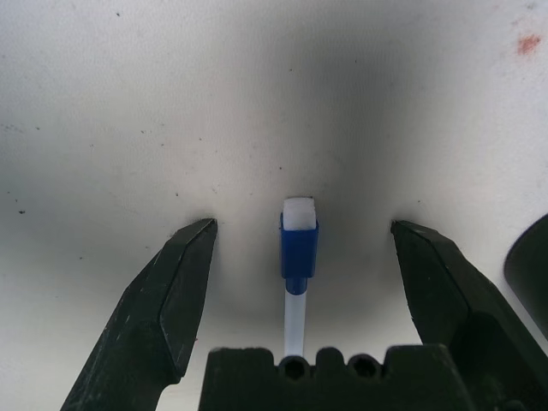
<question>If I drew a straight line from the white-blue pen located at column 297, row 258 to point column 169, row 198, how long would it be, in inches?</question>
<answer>~1.9 in</answer>
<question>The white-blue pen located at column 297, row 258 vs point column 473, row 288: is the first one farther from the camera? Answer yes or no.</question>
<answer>Yes</answer>
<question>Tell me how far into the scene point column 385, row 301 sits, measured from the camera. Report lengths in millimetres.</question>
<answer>~146 mm</answer>
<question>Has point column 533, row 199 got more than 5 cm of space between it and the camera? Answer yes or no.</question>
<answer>Yes</answer>
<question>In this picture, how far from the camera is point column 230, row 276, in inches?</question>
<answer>~5.2 in</answer>
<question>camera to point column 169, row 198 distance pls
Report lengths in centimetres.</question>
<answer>~11.0 cm</answer>
